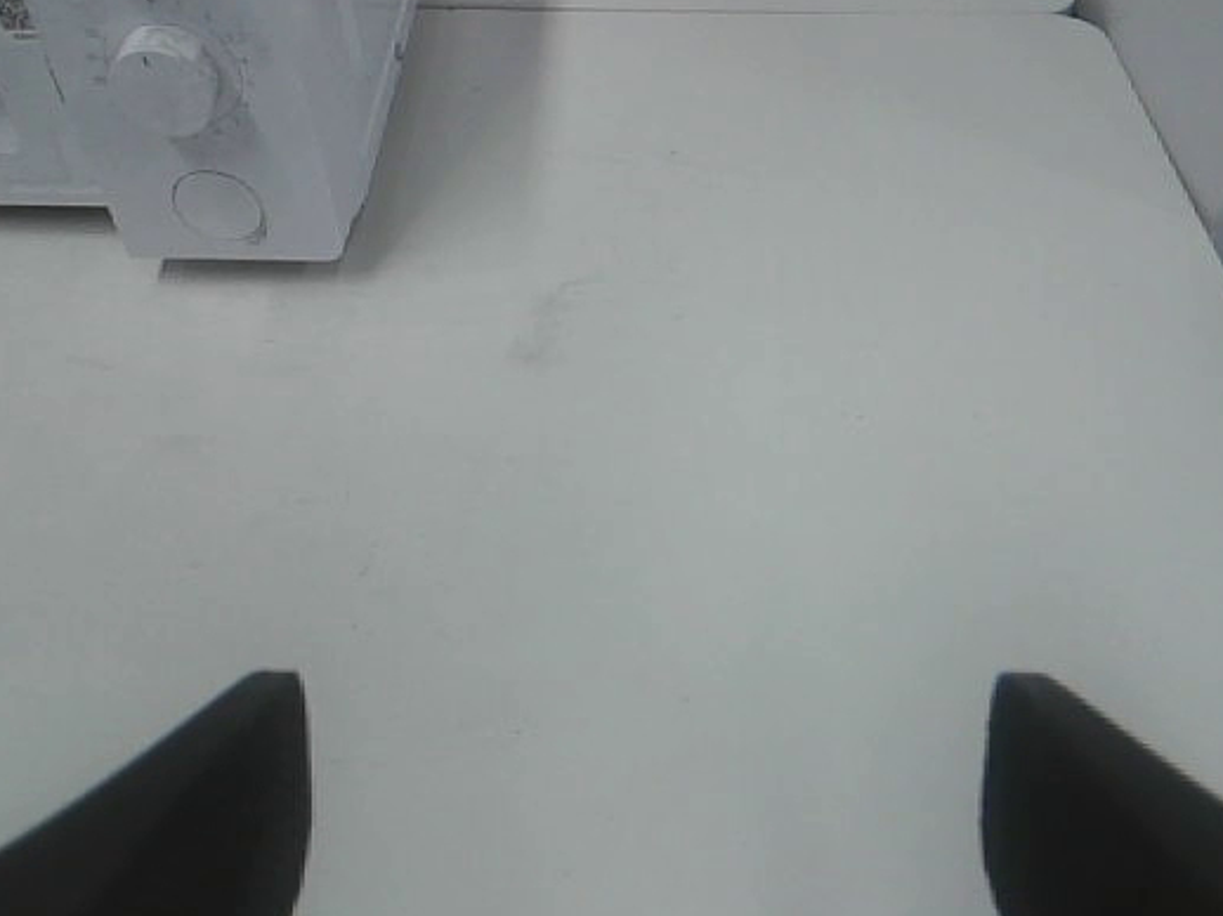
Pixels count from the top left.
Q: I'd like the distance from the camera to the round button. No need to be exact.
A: 49 centimetres
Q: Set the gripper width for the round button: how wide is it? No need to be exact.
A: 4 centimetres
